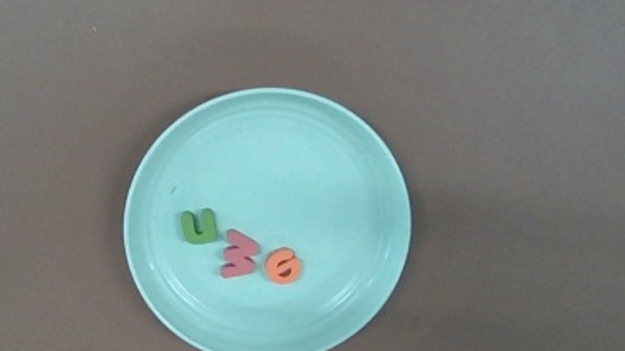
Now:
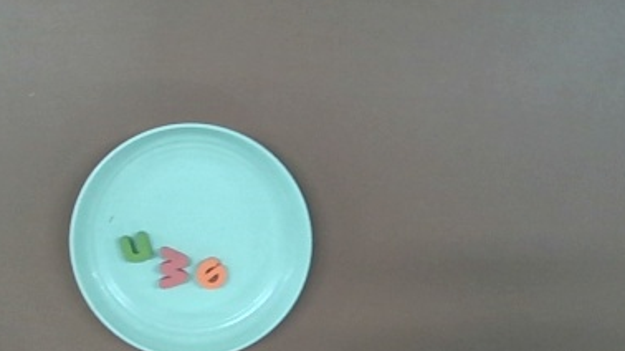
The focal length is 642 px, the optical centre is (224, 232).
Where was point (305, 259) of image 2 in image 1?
[397, 261]
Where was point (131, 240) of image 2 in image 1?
[194, 218]
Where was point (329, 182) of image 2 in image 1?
[437, 175]
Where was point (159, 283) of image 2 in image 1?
[221, 271]
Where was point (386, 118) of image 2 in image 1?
[516, 106]
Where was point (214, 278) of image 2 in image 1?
[286, 272]
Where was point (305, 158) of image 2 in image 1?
[413, 143]
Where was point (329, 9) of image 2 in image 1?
out of view
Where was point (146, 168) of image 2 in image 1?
[224, 134]
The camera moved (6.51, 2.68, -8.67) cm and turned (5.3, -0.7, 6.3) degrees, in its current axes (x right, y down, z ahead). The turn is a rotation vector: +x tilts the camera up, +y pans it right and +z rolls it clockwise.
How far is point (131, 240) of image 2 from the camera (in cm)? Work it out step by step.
Match in image 1: (194, 218)
Lens distortion: small
With the camera's turn undone = (194, 218) rotated by (-5.3, 0.7, -6.3) degrees = (204, 280)
Disparity in x = 204 - 131 = 73 px
Pixels from centre = 204 - 224 = -20 px
Depth = (focal length * move right - pixels from centre * move ahead) / disparity = (642 * 6.51 - (-20) * (-8.67)) / 73 = (4179.42 - 173.4) / 73 = 4006.02 / 73 = 54.9 cm
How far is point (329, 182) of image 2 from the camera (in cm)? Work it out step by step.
Match in image 1: (437, 175)
Lens distortion: small
With the camera's turn undone = (437, 175) rotated by (-5.3, 0.7, -6.3) degrees = (440, 211)
Disparity in x = 440 - 329 = 111 px
Pixels from centre = 440 - 224 = 216 px
Depth = (focal length * move right - pixels from centre * move ahead) / disparity = (642 * 6.51 - 216 * (-8.67)) / 111 = (4179.42 - (-1872.72)) / 111 = 6052.14 / 111 = 54.5 cm
